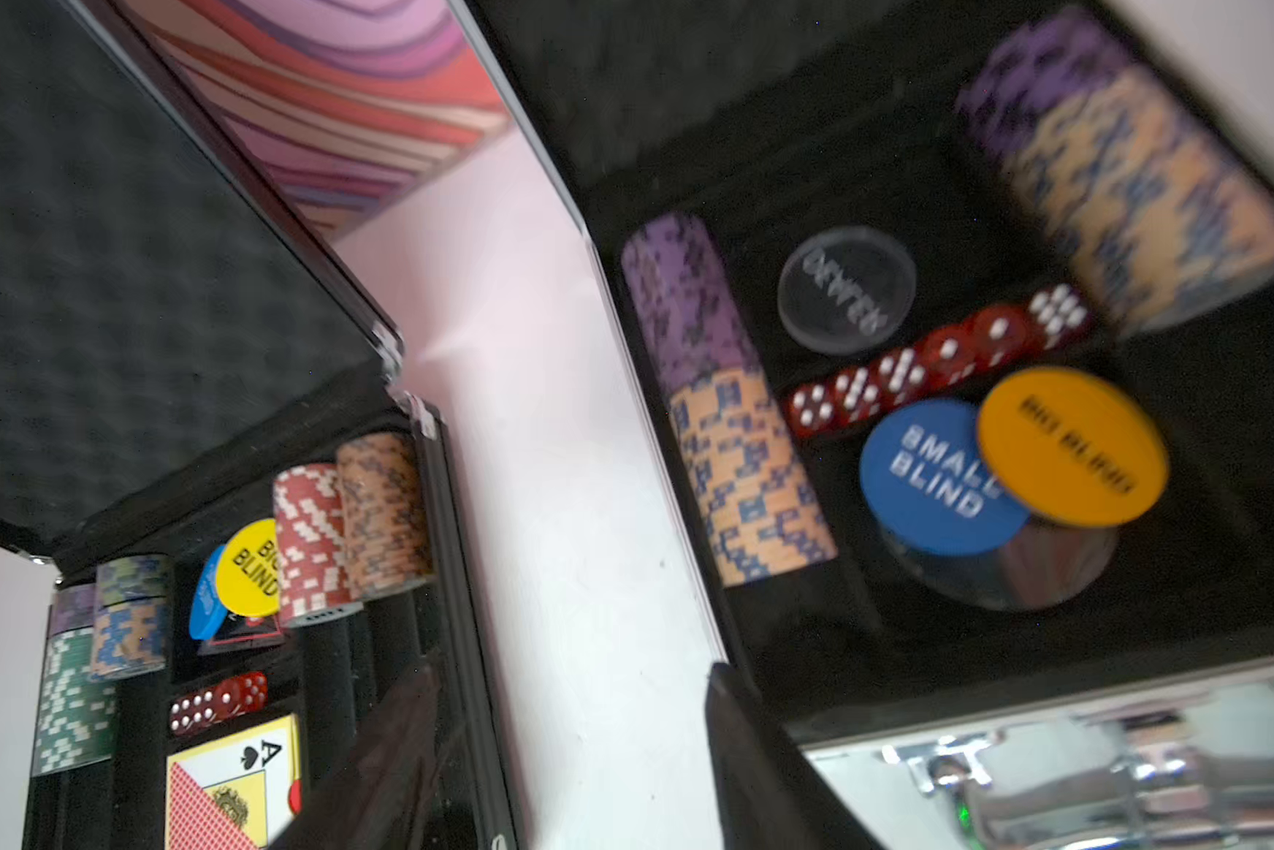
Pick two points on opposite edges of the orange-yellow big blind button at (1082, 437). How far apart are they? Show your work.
Physical span ≈ 4.6 cm
Edge pixels: (1020, 500), (1126, 394)
Span in the image = √((1126 − 1020)² + (500 − 394)²) = 150 px
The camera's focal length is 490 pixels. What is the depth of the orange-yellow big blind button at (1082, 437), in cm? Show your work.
Distance from the camera = focal length × physical span / span in the image = 490 × 4.6 / 150 = 15.0 cm
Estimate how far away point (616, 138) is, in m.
0.203
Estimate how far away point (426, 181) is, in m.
0.352
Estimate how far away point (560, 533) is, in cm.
23.8
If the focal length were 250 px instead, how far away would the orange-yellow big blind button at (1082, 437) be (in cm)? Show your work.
Distance from the camera = focal length × physical span / span in the image = 250 × 4.6 / 150 = 7.7 cm
